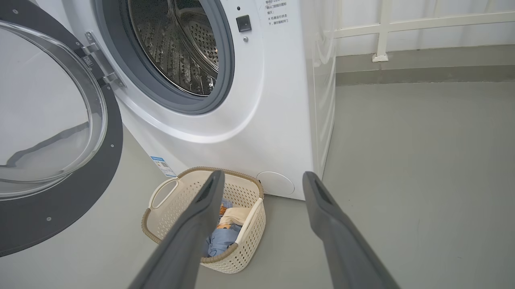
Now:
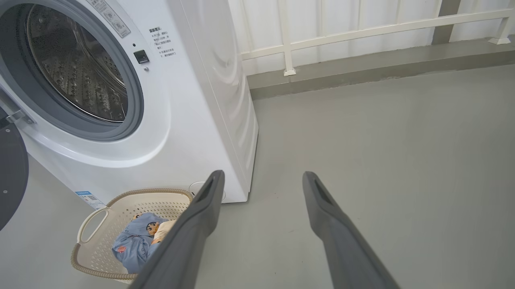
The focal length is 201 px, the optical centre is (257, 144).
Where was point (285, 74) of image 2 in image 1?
[374, 59]
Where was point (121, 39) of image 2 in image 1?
[225, 1]
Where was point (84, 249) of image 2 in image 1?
[153, 214]
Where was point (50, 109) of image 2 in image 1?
[140, 75]
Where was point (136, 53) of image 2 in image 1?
[238, 19]
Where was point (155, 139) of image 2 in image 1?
[236, 119]
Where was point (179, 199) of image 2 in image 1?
[246, 185]
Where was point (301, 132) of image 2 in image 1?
[388, 132]
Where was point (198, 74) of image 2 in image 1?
[307, 49]
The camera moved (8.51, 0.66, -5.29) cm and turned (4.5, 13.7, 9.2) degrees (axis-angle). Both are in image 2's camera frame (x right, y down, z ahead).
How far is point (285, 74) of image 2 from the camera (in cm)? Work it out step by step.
Same point in image 1: (374, 59)
Lens distortion: small
With the camera's turn undone = (374, 59) rotated by (-4.5, -13.7, -9.2) degrees = (303, 72)
Parallax in x = 303 - 285 = 18 px
Pixels from centre = 303 - 257 = 46 px
Depth = (focal length * move right - pixels from centre * move ahead) / parallax = (201 * 8.51 - 46 * (-5.29)) / 18 = (1710.51 - (-243.34)) / 18 = 1953.85 / 18 = 108.5 cm
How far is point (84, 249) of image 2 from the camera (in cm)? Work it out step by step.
Same point in image 1: (153, 214)
Lens distortion: too large to triangulate
Estimated depth: about 45.2 cm
